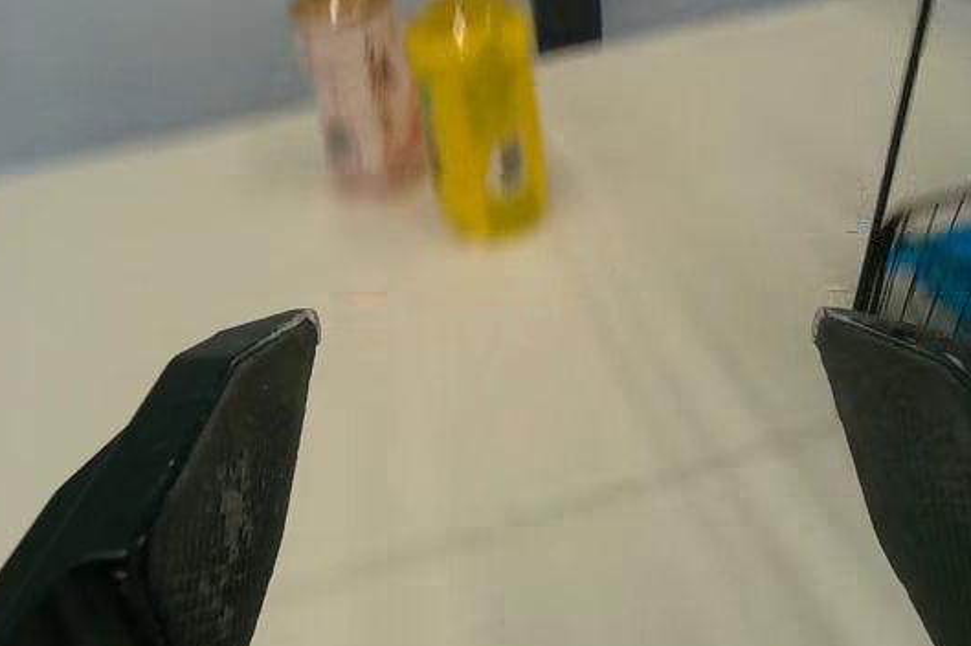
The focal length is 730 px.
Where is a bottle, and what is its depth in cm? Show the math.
Location: (470, 37)
Edge pixels: (421, 90), (531, 69)
Apparent size = sqrt((531 - 421)^2 + (90 - 69)^2) = 112 px
Real size: about 5.3 cm
Distance from the camera = focal length * real size / apparent size = 730 * 5.3 / 112 = 34.5 cm
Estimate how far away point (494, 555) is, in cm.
24.8
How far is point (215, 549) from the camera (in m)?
0.066
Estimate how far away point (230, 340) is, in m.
0.082
